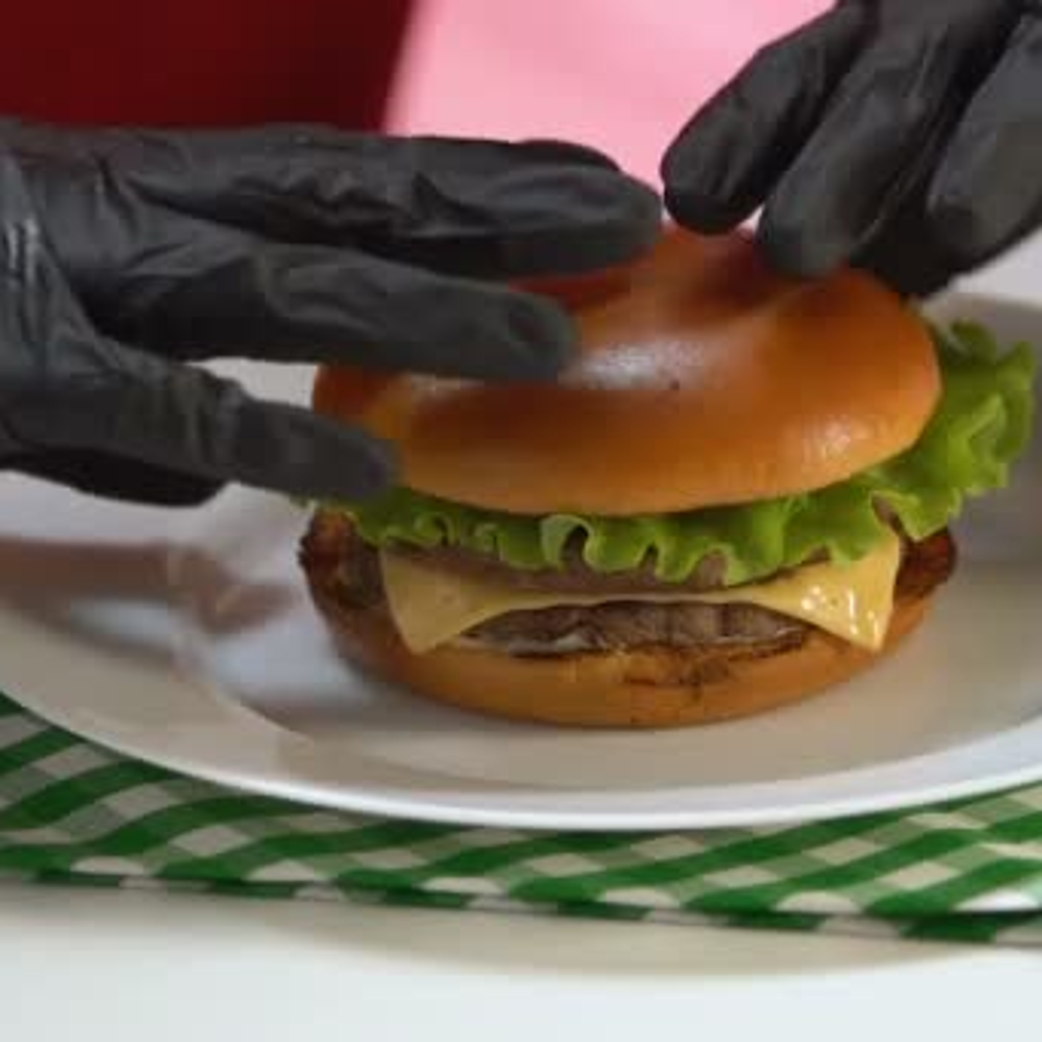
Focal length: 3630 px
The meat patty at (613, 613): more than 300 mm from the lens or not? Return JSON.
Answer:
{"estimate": true}
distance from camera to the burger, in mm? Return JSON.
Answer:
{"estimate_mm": 596}
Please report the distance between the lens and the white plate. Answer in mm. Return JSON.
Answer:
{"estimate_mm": 643}
